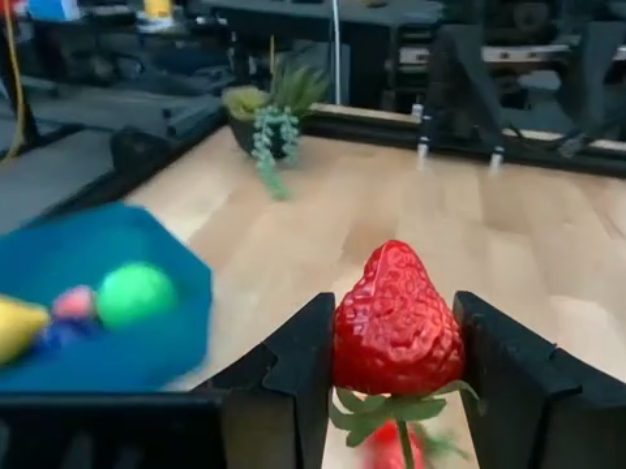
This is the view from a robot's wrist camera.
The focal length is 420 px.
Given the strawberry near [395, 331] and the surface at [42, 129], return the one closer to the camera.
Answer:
the strawberry near [395, 331]
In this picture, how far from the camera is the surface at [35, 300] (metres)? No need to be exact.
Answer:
0.31 metres
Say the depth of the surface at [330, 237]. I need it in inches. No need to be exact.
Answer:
16 inches
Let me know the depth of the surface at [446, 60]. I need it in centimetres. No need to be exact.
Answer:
28 centimetres
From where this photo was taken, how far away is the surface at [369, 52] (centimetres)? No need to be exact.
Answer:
86 centimetres
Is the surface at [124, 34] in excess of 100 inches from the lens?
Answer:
no
